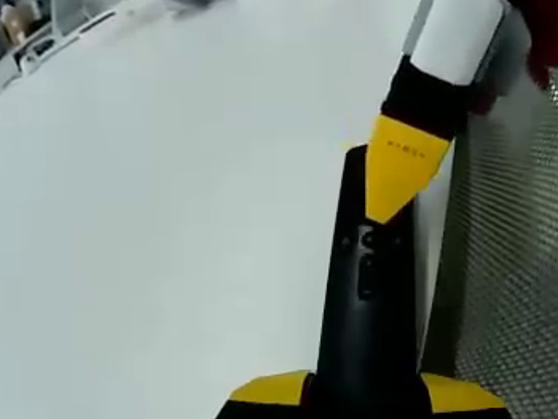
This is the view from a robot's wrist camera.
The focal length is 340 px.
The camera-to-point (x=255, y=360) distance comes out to thirteen centimetres.
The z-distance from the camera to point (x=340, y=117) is twenty-two centimetres.
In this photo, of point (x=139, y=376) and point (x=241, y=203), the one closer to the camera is point (x=139, y=376).
